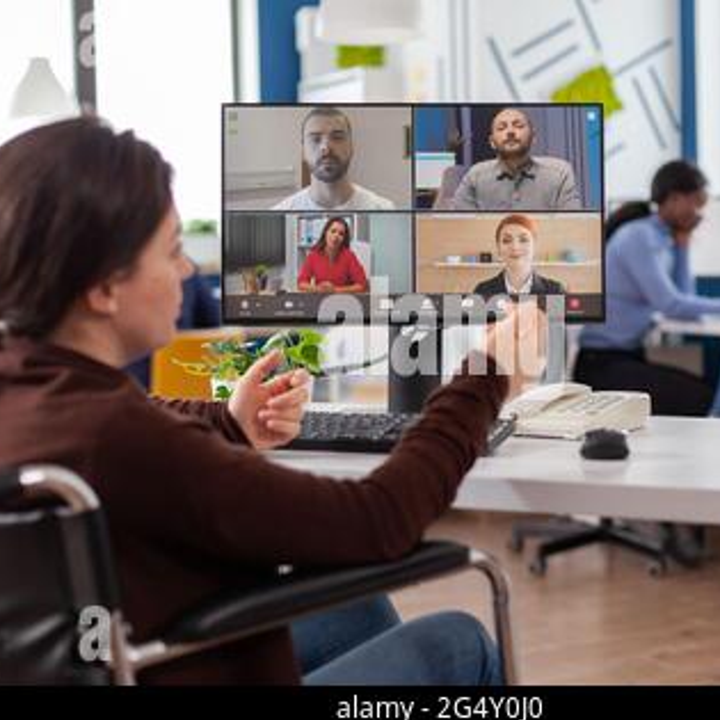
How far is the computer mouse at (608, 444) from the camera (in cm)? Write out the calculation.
Edge pixels: (579, 450), (630, 450)
Physical span ≈ 6.0 cm
Span in pixels = 630 − 579 = 51 px
Focal length ≈ 1480 px
Distance from the camera = focal length × physical span / span in pixels = 1480 × 6.0 / 51 = 174.1 cm
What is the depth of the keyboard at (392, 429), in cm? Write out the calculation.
Edge pixels: (301, 431), (511, 435)
Physical span ≈ 26.5 cm
Span in pixels = √((511 − 301)² + (435 − 431)²) = 210 px
Distance from the camera = focal length × physical span / span in pixels = 1480 × 26.5 / 210 = 186.8 cm
